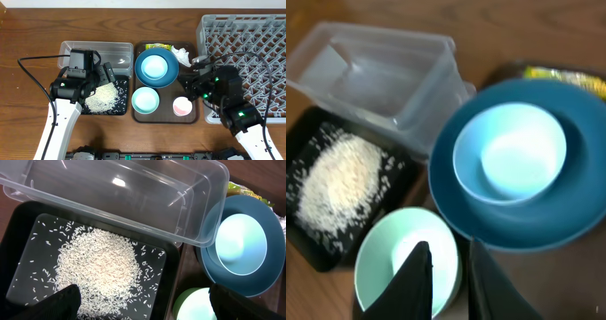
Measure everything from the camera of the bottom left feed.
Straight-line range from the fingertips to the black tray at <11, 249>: 0.249 metres.
